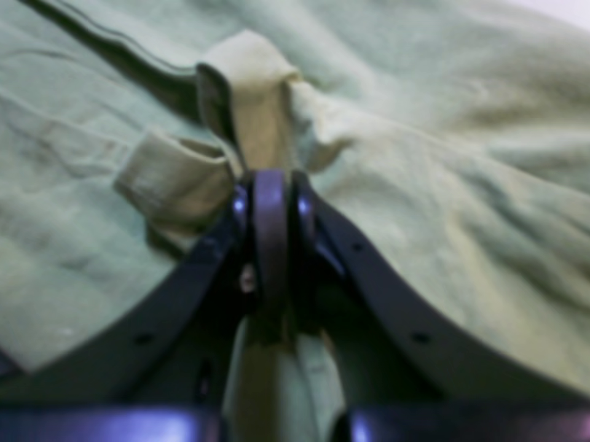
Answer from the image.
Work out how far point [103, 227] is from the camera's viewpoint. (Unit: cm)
12.6 centimeters.
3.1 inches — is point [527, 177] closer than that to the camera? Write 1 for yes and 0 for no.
0
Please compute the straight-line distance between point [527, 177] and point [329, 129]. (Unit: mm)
69 millimeters.
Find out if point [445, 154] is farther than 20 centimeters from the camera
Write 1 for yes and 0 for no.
0
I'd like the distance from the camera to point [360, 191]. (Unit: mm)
111 millimeters.
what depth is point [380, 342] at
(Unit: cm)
6.3 centimeters.
